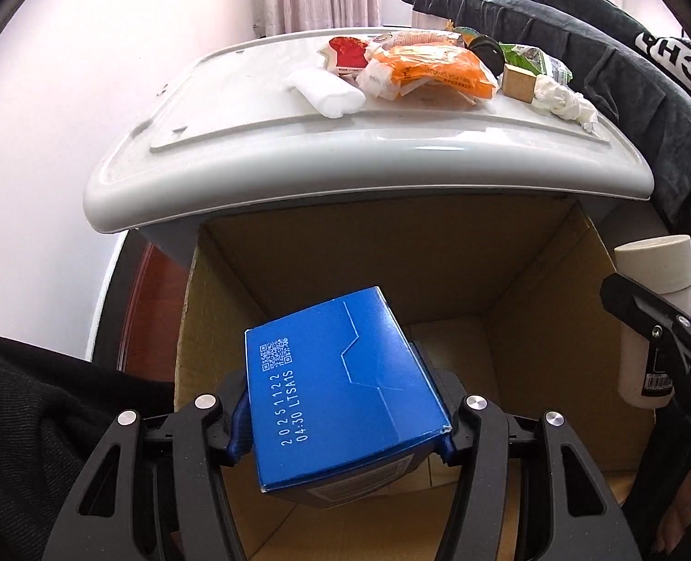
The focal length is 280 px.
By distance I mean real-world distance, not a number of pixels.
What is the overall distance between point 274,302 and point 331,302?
0.870 feet

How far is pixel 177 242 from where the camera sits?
231 millimetres

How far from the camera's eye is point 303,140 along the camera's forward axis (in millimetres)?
161

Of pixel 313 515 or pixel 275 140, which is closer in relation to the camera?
pixel 275 140

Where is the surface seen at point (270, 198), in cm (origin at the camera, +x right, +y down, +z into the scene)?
(-4.7, -5.1, 16.6)

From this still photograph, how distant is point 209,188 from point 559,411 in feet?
1.392

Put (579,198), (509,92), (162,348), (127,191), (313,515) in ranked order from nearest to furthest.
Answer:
(127,191) → (579,198) → (509,92) → (313,515) → (162,348)

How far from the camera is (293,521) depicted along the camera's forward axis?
254 mm

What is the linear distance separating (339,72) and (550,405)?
461 millimetres

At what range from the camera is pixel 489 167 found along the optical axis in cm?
16.0

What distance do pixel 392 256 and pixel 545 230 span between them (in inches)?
6.94

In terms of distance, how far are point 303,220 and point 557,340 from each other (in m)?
0.316

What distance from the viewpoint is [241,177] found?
15.6 cm

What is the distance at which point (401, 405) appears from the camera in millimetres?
62

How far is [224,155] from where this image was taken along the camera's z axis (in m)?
0.159

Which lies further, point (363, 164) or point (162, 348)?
point (162, 348)

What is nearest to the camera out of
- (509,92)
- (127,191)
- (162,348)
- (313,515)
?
(127,191)

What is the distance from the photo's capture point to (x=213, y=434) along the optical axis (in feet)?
0.214

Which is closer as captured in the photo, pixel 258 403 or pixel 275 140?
pixel 258 403

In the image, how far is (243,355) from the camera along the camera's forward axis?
26.5cm

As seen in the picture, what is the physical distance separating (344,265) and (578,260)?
253 mm

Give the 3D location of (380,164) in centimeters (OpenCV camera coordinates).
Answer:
(2.1, -7.0, 15.8)

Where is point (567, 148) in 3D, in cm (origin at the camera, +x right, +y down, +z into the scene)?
(19.9, -11.9, 17.2)
